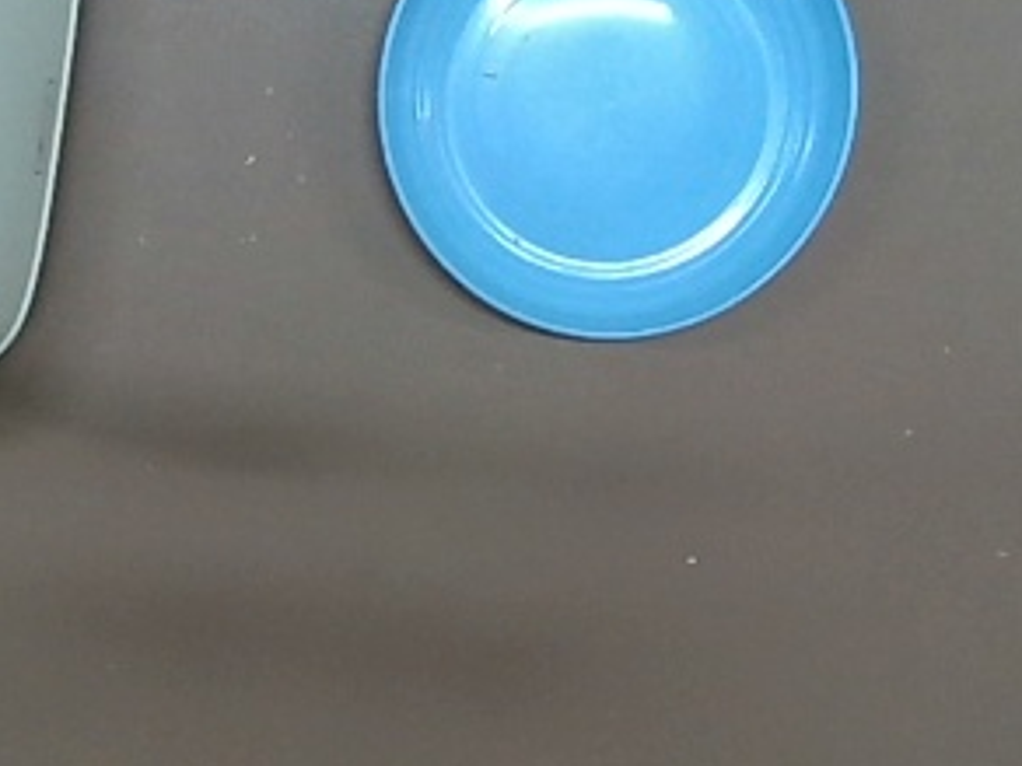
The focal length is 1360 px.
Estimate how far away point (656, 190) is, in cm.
58.3
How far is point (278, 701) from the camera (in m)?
0.64
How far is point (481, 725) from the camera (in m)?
0.64
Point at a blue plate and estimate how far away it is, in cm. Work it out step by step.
Location: (621, 64)
Edges: (379, 94), (855, 94)
Size in pixels = 855 − 379 = 476 px
Actual size ≈ 19.7 cm
Depth = focal length × actual size ÷ size in pixels = 1360 × 19.7 ÷ 476 = 56.3 cm
